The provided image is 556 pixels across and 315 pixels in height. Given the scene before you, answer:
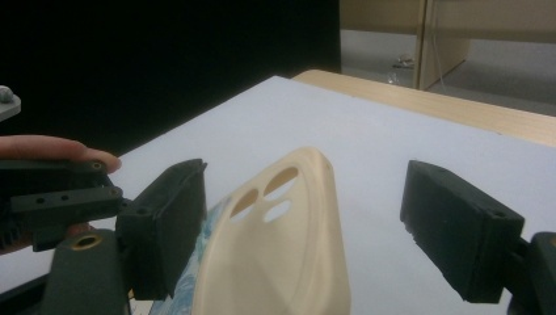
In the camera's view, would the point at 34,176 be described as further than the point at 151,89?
No

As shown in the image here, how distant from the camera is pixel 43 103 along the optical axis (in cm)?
66.8

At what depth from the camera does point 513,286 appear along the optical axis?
0.213 ft

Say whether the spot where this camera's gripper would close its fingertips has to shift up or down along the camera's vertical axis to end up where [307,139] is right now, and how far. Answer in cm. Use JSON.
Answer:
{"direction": "up", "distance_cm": 3.0}

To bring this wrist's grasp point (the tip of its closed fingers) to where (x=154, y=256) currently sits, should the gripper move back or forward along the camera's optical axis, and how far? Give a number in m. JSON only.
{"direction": "back", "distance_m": 0.047}

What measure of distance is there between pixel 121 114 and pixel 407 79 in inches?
66.54

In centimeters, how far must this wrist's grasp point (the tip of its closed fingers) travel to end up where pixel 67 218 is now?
12.8

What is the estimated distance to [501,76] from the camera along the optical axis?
5.487 ft

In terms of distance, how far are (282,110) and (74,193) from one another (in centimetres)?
33.8

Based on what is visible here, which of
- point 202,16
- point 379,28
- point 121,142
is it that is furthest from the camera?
point 379,28

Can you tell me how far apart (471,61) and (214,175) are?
85.56 inches

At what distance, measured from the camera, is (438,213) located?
0.082 m

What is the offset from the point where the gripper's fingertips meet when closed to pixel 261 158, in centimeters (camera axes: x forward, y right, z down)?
(25.6, -3.0, -0.6)

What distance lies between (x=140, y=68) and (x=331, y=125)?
707mm

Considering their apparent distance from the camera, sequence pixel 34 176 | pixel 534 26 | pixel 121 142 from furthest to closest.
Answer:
pixel 534 26
pixel 121 142
pixel 34 176

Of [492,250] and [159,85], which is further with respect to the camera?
[159,85]

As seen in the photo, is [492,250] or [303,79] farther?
[303,79]

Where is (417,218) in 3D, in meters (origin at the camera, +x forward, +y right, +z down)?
(0.092, 0.045, 0.020)

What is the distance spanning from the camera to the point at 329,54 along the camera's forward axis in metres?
1.419

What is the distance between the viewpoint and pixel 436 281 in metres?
0.203

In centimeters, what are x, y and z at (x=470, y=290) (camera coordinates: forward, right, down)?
(7.1, 4.8, 3.3)

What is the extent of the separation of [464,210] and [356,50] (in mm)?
2627

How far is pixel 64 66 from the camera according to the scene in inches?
27.30

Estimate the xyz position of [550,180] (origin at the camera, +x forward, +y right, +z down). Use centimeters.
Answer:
(25.2, 24.2, 2.0)

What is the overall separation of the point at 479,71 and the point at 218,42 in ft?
5.413

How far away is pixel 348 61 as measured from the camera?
231.5 centimetres

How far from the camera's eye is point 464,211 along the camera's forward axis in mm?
72
